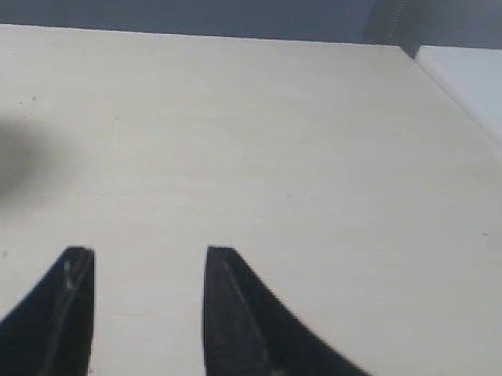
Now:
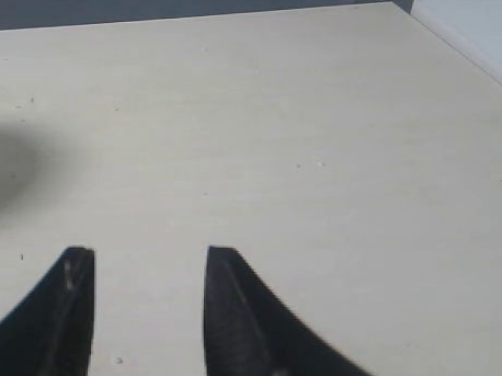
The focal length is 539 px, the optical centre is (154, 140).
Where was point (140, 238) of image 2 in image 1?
[127, 250]
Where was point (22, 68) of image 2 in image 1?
[28, 65]
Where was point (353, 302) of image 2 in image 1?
[331, 340]
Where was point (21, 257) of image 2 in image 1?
[4, 254]
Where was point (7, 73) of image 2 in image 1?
[12, 69]
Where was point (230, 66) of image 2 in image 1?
[234, 89]
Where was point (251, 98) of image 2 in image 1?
[251, 124]
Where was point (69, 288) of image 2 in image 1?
on the gripper
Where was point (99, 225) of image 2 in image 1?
[87, 232]
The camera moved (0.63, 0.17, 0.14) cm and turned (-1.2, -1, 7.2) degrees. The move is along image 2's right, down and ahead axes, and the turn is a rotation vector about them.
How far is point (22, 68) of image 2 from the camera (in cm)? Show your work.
In image 1: (28, 65)
Lens distortion: small
Without the rotation = (28, 65) rotated by (1.2, 1, -7.2) degrees = (28, 70)
Shift in x = 28 - 22 = 6 px, too small to triangulate
Estimated depth ≈ 58.8 cm
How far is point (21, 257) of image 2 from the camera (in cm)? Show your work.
In image 1: (4, 254)
Lens distortion: small
Without the rotation = (4, 254) rotated by (1.2, 1, -7.2) degrees = (29, 259)
Shift in x = 29 - 21 = 8 px, too small to triangulate
Estimated depth ≈ 36.1 cm
